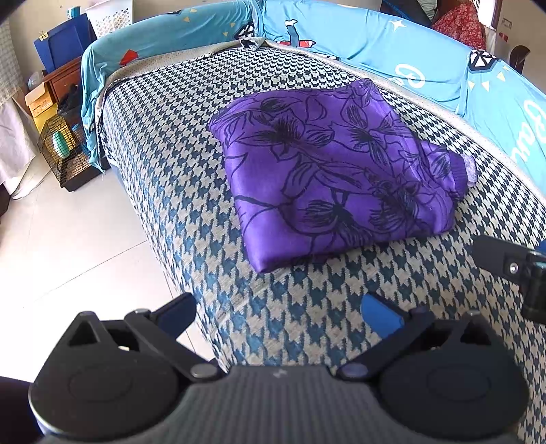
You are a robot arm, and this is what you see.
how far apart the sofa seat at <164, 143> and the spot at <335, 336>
34.3 cm.

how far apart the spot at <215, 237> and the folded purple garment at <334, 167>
13.5 cm.

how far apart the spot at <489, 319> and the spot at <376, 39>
59.4 cm.

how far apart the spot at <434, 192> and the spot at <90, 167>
111.5 cm.

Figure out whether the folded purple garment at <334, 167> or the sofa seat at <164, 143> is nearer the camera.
The folded purple garment.

